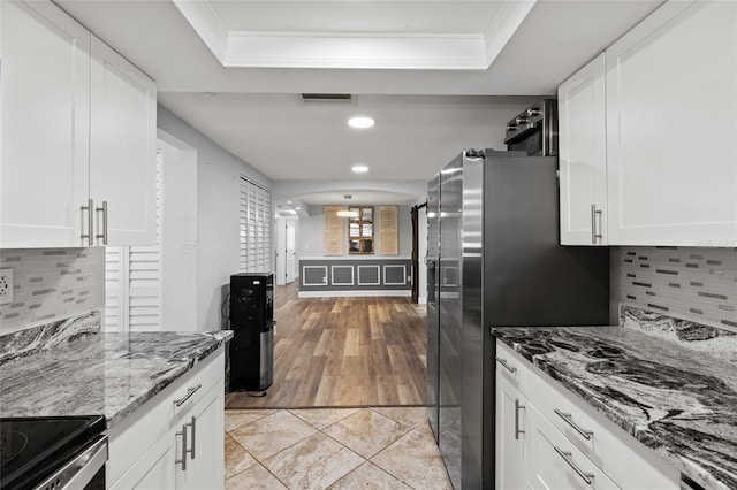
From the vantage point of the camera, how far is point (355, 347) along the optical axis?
175 inches

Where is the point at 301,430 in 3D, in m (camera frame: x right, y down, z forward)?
(-0.49, 1.35, 2.50)

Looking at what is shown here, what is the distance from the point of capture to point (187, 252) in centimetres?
272

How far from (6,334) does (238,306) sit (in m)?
1.87

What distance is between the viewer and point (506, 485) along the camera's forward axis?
1584mm

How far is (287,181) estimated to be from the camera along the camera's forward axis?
5164 millimetres

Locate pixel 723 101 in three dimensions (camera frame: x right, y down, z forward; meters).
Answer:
(1.02, -0.41, 0.99)

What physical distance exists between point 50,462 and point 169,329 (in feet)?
7.23

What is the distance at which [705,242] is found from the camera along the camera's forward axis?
104 centimetres

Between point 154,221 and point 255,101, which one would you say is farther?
point 255,101

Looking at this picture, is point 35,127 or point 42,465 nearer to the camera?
point 42,465

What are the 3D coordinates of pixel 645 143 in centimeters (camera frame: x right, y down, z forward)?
(100, -37, 125)

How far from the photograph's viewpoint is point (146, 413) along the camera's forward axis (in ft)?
3.51

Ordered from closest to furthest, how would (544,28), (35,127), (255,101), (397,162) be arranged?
(35,127), (544,28), (255,101), (397,162)

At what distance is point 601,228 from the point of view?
1.47 meters

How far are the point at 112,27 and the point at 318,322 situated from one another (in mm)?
5011

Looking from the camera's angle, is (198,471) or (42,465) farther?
(198,471)

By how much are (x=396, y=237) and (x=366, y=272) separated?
3.65ft

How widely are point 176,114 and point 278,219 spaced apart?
26.9 ft

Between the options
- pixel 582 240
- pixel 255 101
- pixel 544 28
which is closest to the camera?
pixel 544 28

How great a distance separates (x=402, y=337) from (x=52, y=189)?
4.36 meters

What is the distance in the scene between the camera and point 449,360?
2041 millimetres

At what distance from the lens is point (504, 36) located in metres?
1.42
